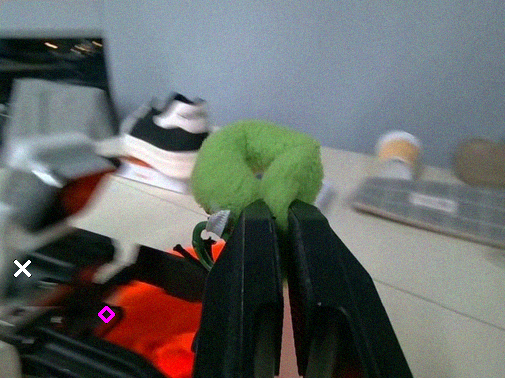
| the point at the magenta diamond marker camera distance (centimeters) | 17 |
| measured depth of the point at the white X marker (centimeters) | 14 |
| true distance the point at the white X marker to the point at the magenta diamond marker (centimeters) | 5 |
